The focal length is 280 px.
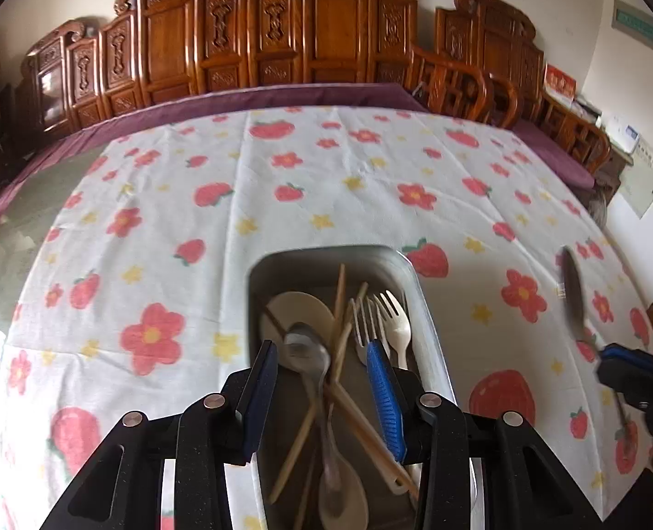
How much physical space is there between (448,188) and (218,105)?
83.9cm

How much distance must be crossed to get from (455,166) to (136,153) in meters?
0.569

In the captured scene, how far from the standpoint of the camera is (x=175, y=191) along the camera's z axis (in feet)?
1.098

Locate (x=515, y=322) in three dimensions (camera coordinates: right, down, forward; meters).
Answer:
(0.196, 0.057, 0.240)

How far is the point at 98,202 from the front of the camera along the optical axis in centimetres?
32.4

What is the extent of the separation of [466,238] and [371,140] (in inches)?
9.33

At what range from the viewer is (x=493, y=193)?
37.9 cm

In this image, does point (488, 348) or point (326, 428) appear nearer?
point (326, 428)

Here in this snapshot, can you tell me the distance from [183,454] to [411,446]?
0.059 meters

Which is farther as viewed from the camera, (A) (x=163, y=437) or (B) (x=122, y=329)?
(B) (x=122, y=329)

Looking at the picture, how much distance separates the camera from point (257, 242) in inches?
11.17

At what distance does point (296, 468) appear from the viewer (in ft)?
0.506

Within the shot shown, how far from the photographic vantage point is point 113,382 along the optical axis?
179 mm

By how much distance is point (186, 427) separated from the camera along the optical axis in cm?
6.2

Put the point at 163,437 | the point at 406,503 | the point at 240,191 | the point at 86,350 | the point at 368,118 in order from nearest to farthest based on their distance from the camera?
the point at 163,437 < the point at 406,503 < the point at 86,350 < the point at 240,191 < the point at 368,118

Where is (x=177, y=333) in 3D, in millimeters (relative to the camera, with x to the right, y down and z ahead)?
(-129, 58, 216)

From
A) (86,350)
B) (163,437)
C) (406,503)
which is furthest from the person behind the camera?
(86,350)

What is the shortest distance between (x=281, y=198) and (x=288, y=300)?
6.42 inches

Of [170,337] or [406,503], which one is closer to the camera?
[406,503]

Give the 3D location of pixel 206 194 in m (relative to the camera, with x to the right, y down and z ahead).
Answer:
(-0.153, -0.092, 0.331)

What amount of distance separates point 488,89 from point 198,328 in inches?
33.38

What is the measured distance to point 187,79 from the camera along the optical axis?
88.6 centimetres

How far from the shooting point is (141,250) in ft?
0.887
